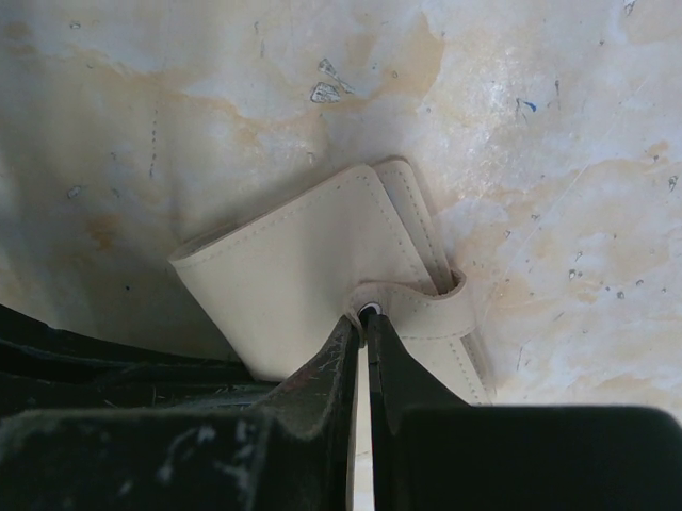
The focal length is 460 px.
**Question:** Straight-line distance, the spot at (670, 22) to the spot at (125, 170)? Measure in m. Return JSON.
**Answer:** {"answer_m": 0.162}

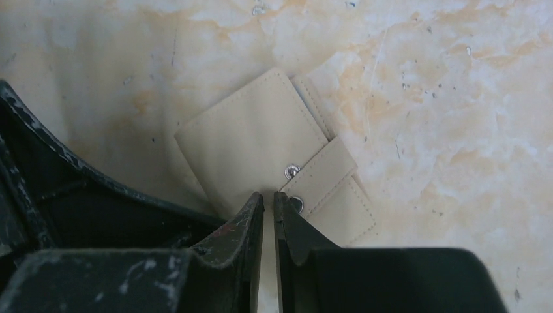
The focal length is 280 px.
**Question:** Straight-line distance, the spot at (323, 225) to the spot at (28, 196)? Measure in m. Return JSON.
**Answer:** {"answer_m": 0.132}

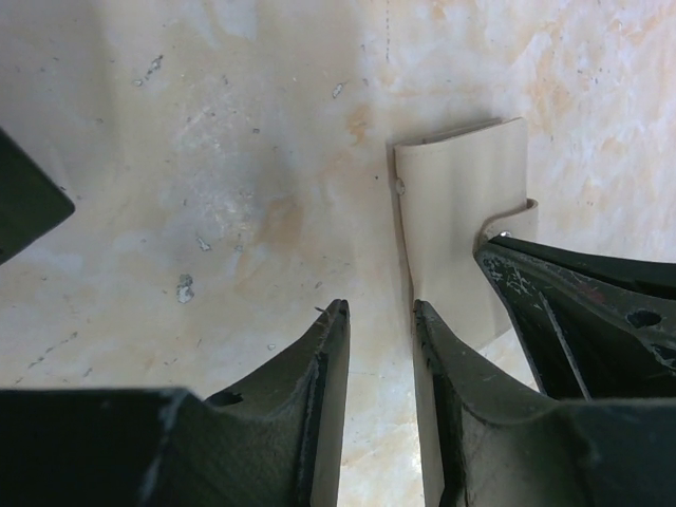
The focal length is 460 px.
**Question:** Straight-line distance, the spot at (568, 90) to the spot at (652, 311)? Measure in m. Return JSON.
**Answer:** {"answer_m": 0.161}

